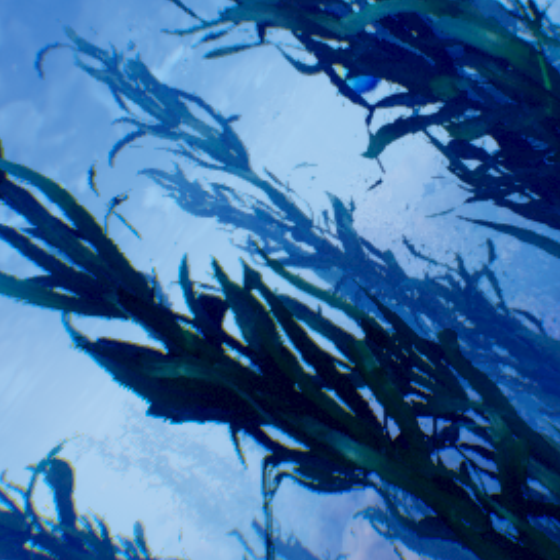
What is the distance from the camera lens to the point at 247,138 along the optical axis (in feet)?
137

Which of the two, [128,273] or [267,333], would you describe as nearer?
[267,333]

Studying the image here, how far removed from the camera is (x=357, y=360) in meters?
2.66

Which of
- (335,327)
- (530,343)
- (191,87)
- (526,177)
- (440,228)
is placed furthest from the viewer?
(191,87)

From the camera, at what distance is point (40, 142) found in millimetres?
17914

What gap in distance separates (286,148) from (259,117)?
20573 mm

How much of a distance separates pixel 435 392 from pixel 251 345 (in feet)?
3.14

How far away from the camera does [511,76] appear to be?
10.5 feet

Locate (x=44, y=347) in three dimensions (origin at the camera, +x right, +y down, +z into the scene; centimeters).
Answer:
(-988, 261, 3147)

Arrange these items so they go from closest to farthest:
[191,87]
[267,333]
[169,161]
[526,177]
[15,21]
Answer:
[267,333] → [526,177] → [15,21] → [191,87] → [169,161]

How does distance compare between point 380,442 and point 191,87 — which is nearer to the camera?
point 380,442

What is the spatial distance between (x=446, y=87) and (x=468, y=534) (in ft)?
6.66

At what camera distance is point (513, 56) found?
9.55ft

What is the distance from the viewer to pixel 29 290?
2.84 metres

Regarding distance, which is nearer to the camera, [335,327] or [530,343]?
[335,327]

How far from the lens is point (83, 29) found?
15836mm

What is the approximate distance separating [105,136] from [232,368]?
20057 millimetres

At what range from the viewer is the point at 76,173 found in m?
21.4

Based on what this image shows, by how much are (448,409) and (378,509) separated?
13.6 ft

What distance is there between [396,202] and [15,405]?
19825 millimetres

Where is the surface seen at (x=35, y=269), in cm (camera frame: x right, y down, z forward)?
(-795, -58, 2400)

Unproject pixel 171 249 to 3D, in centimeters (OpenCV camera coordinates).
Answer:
(-640, -224, 4282)

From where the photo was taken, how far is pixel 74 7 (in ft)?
48.8
